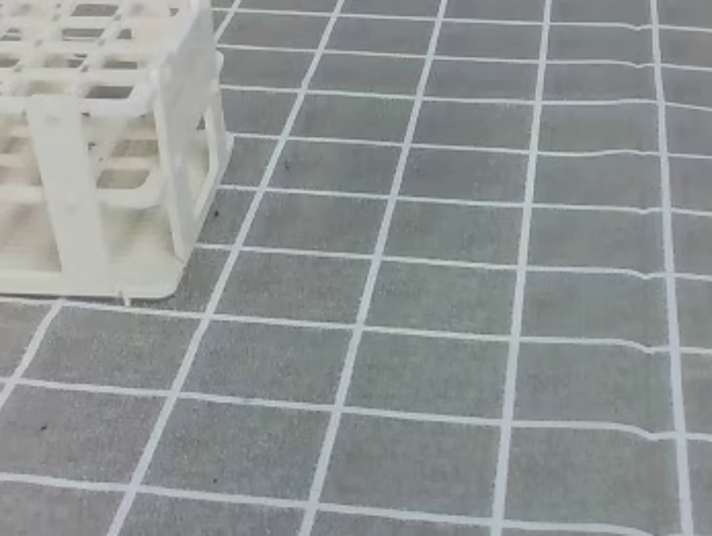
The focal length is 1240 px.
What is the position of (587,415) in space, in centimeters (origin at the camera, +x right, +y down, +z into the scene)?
(6.3, 4.0, 33.4)

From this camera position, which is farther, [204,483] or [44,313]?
[44,313]

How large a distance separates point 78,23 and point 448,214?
132mm

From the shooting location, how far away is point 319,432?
1.088 feet

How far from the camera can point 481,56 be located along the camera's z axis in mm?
521

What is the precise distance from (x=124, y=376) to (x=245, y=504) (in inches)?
2.52

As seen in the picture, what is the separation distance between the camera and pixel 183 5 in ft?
1.321

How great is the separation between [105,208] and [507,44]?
0.220 meters

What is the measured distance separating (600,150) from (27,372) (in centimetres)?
21.9

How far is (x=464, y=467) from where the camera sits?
0.319 meters

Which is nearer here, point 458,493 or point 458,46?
point 458,493

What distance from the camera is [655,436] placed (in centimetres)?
32.8

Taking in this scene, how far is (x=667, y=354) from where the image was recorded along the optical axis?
0.356 metres

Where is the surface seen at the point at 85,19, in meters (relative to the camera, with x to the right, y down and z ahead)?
(-0.083, -0.076, 0.394)

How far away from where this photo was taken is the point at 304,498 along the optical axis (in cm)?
31.1

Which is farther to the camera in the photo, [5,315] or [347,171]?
[347,171]

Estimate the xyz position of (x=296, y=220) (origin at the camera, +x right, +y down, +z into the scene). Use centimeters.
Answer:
(-2.0, -1.6, 41.9)

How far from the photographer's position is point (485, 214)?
0.420 m

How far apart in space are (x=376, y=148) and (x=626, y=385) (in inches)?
6.02

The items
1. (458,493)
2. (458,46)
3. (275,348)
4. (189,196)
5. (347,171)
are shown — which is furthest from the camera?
(458,46)

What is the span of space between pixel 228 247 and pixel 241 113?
92 mm

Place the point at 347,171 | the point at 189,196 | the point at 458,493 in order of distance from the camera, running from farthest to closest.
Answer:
the point at 347,171, the point at 189,196, the point at 458,493

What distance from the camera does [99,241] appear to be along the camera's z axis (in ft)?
1.213
